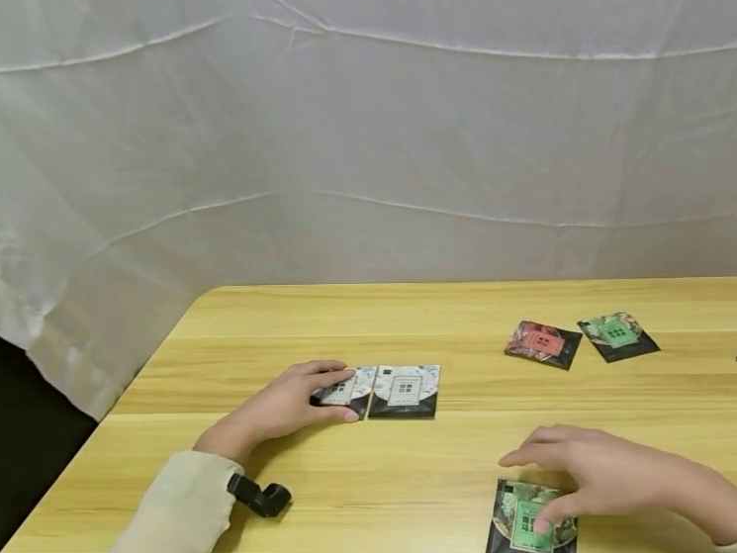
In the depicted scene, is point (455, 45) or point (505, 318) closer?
point (455, 45)

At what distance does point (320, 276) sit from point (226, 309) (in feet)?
0.488

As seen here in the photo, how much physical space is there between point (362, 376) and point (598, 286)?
393 mm

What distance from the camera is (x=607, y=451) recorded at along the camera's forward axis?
1.151ft

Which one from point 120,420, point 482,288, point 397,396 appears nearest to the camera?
point 397,396

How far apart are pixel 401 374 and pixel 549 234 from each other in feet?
1.043

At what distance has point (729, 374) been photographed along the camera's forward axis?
1.667 ft

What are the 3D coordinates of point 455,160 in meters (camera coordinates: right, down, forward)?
(0.118, -0.173, 0.633)

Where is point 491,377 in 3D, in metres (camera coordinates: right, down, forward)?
(0.156, 0.142, 0.582)

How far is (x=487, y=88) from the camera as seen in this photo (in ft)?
1.852

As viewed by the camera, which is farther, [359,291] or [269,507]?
[359,291]

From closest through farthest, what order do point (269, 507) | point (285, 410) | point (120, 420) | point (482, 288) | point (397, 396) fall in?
point (269, 507) → point (285, 410) → point (397, 396) → point (120, 420) → point (482, 288)

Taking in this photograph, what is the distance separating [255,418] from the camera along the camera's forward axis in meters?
0.503

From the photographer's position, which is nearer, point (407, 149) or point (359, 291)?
point (407, 149)

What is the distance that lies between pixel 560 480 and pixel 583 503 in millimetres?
94

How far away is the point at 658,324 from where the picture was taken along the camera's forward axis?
59.9 centimetres

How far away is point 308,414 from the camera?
1.803 ft

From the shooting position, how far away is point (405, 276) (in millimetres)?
777

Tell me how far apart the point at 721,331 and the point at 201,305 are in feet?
2.500

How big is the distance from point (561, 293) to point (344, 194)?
0.365 metres

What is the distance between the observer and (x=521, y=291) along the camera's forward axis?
71.1 cm

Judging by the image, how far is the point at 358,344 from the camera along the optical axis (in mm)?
677

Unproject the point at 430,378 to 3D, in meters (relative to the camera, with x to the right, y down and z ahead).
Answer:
(0.079, 0.143, 0.594)
